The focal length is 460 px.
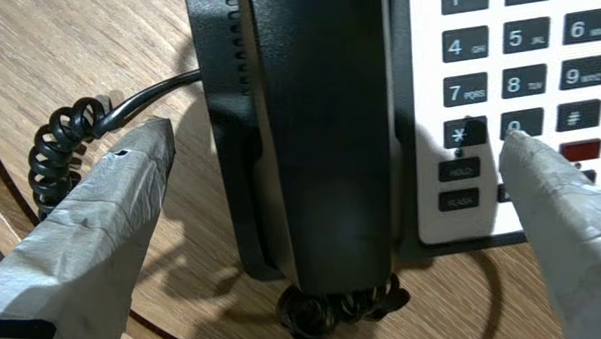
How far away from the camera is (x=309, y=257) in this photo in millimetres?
152

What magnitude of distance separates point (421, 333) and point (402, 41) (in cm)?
15.2

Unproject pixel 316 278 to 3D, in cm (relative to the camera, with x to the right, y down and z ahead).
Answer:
(0.6, 3.6, 15.5)

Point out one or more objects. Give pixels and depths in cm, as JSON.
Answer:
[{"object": "long black plastic phone handset", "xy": [315, 99], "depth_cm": 13.3}, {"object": "round wooden table", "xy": [55, 6], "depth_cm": 19.0}]

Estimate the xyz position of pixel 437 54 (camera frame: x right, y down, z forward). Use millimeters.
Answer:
(48, -40, 159)

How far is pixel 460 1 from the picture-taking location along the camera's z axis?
153 mm

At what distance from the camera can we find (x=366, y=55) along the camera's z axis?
0.130 m

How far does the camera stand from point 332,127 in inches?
5.37

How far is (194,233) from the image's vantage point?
0.712 feet

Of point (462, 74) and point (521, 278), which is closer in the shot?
point (462, 74)

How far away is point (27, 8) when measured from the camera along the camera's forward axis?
19.0 centimetres

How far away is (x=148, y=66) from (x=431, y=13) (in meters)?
0.118

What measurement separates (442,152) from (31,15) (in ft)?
0.584

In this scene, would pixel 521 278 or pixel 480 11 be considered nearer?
pixel 480 11

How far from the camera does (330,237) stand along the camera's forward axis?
0.149 metres

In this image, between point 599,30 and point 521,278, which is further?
point 521,278

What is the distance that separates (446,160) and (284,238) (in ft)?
0.226

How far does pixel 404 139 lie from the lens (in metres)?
0.170
